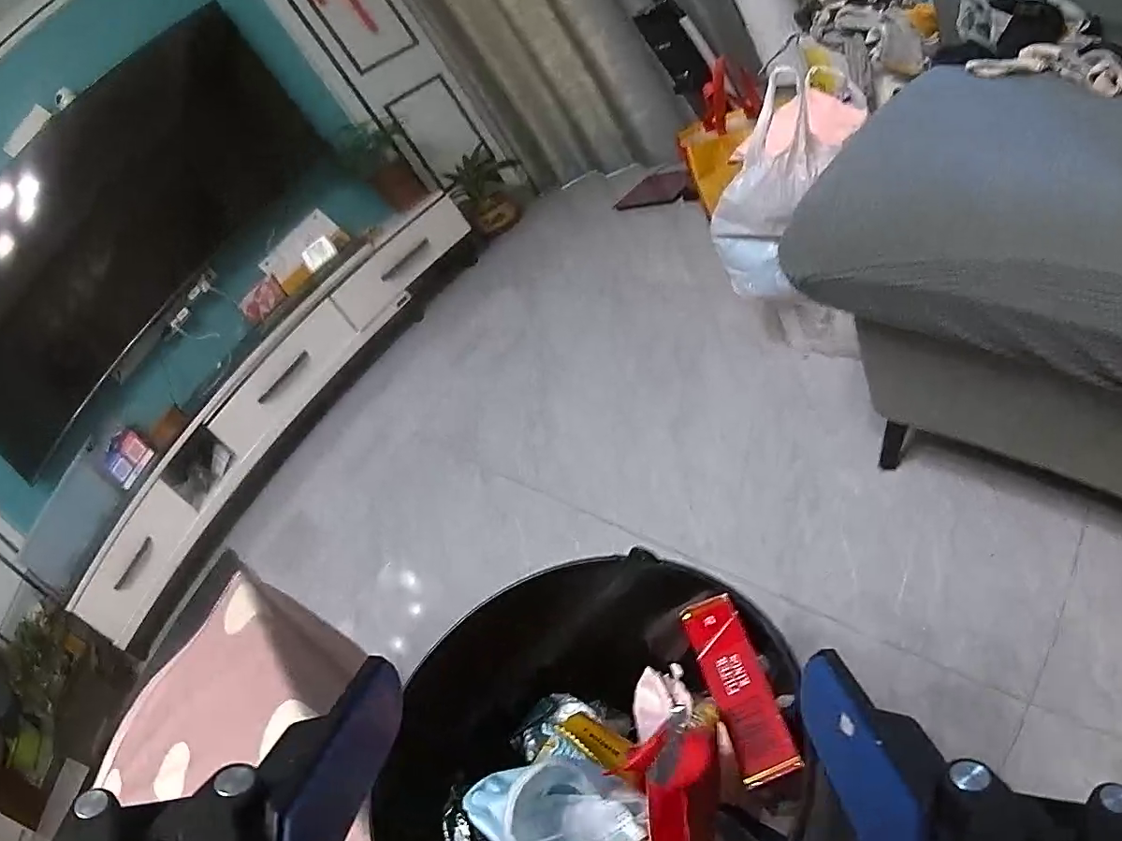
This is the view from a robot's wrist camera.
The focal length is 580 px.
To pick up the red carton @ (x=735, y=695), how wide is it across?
2.4 centimeters
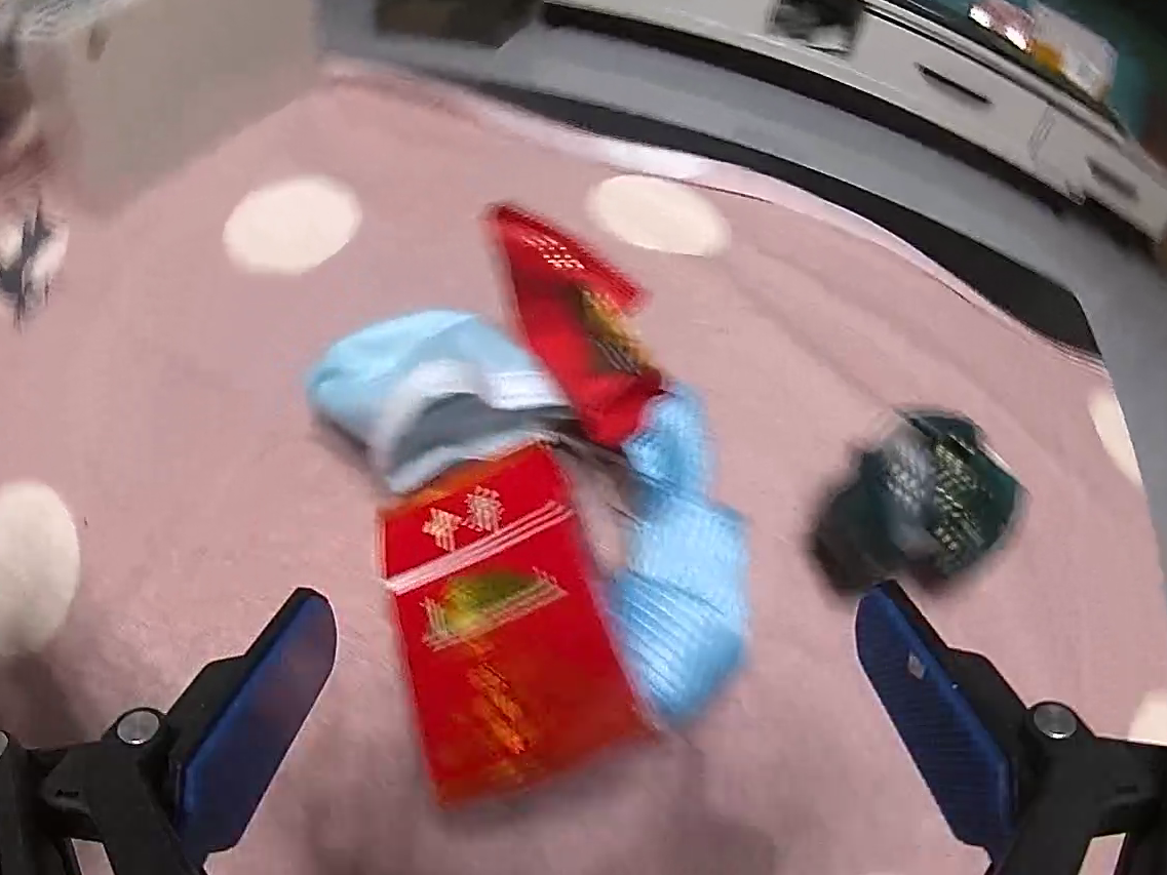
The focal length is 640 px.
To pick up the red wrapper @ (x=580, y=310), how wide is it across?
3.9 centimeters
